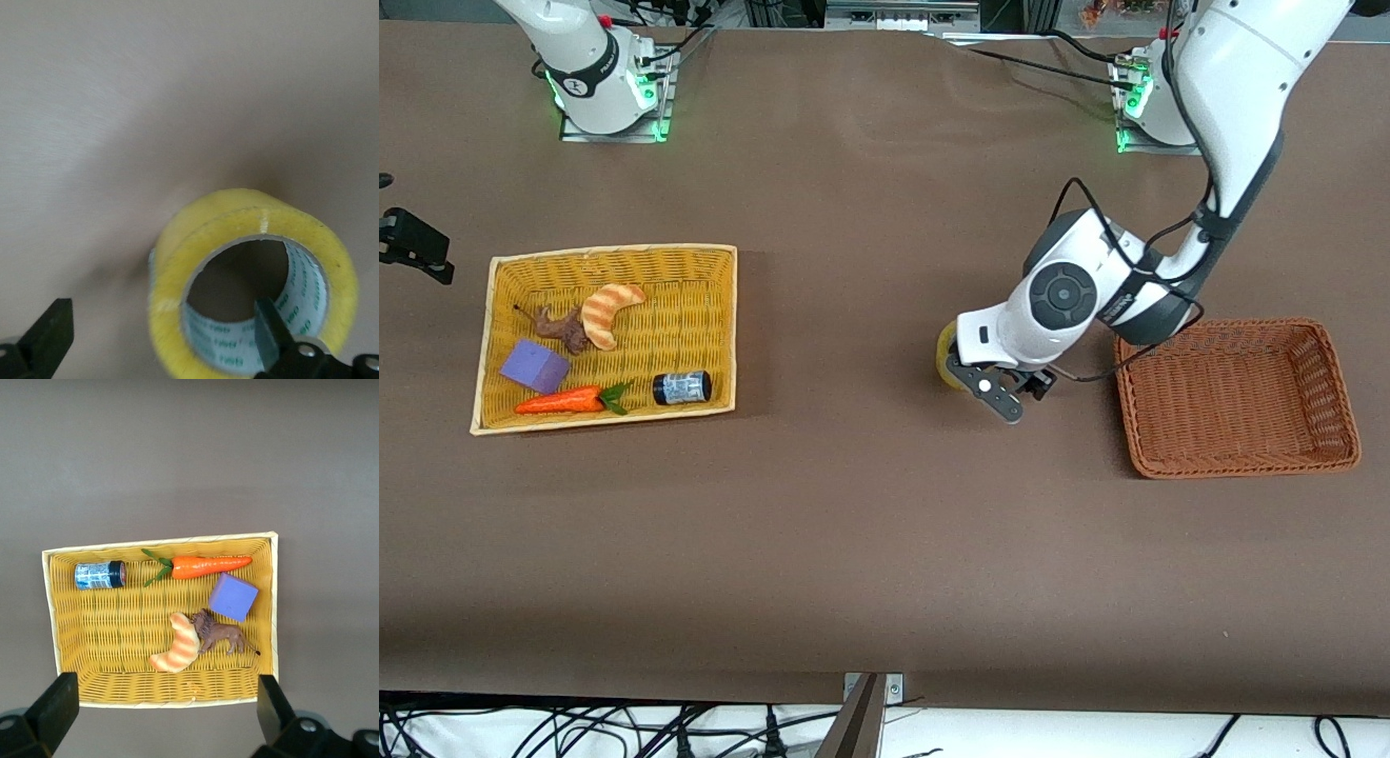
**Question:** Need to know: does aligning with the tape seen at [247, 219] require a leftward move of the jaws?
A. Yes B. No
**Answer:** B. No

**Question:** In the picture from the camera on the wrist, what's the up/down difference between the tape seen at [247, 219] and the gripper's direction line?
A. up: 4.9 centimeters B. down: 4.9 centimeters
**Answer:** A. up: 4.9 centimeters

